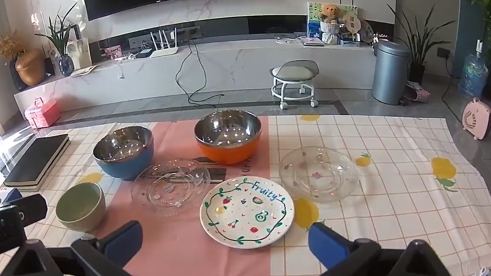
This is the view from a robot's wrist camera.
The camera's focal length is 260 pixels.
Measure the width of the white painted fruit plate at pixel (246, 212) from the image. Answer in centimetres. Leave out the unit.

14.7

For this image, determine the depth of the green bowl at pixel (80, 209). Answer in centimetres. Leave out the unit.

42.1

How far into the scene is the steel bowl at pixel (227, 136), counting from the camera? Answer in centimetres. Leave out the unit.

51.3

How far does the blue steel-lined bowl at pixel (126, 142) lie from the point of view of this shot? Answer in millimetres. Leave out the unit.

516

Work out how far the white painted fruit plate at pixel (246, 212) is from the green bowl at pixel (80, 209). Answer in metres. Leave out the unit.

0.305

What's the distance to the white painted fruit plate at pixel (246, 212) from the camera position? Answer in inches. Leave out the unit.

15.8

